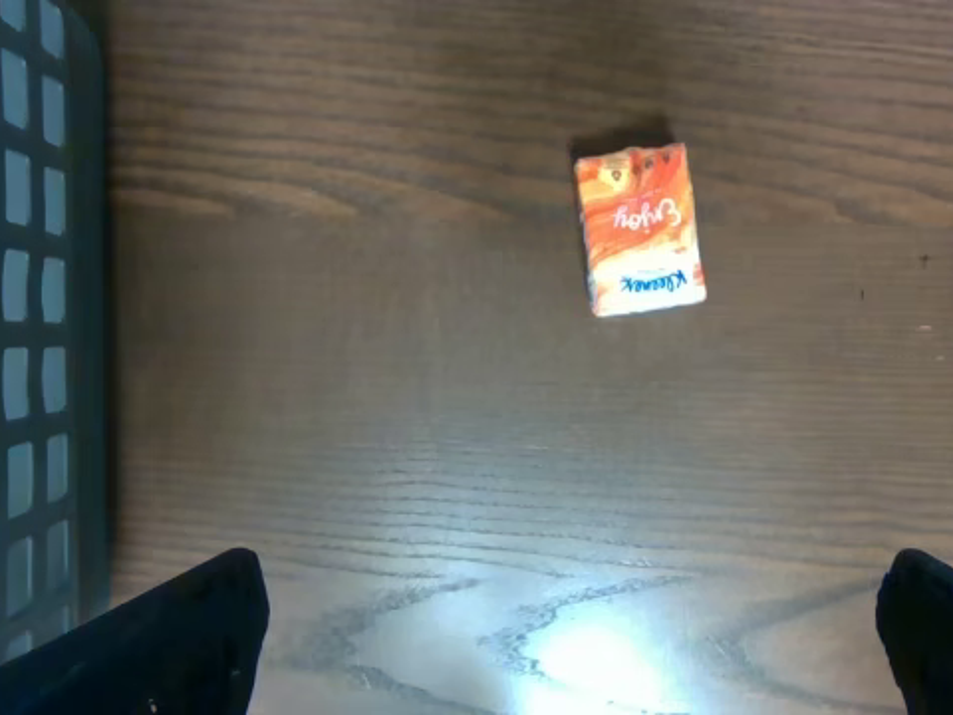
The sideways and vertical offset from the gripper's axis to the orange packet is three centimetres right and two centimetres up.
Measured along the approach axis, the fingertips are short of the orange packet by twenty-three centimetres.
